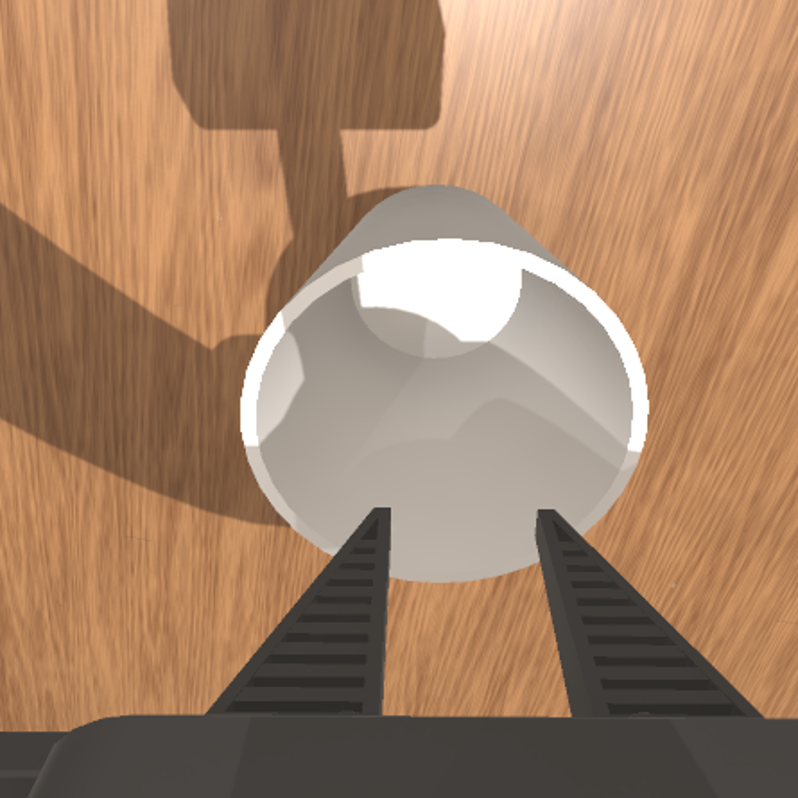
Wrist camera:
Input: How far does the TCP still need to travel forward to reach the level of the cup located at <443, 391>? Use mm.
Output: 85 millimetres
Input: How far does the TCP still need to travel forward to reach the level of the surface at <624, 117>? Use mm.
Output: 102 millimetres
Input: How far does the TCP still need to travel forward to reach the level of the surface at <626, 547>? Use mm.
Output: 109 millimetres
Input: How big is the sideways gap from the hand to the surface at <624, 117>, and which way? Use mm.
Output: 50 millimetres to the right
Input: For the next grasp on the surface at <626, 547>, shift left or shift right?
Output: right
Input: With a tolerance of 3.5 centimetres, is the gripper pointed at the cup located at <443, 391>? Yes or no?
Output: yes
